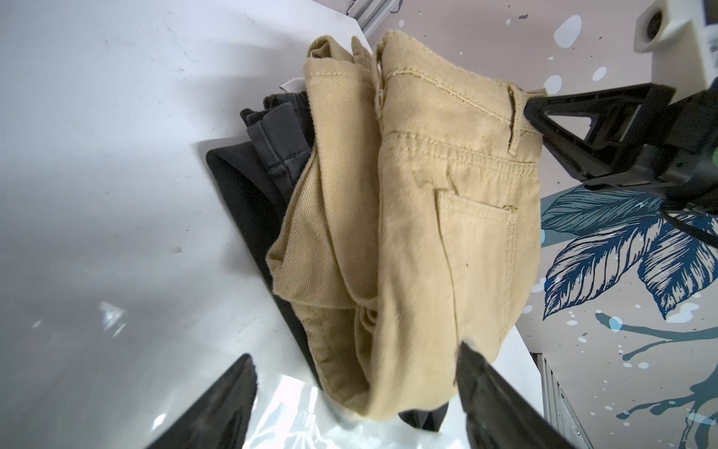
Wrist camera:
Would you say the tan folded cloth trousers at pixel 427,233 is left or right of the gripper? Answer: right
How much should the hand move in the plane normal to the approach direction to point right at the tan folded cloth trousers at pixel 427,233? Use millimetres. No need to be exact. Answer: 38 right; 20 up
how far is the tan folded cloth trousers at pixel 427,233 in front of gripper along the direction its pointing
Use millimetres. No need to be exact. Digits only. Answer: 56
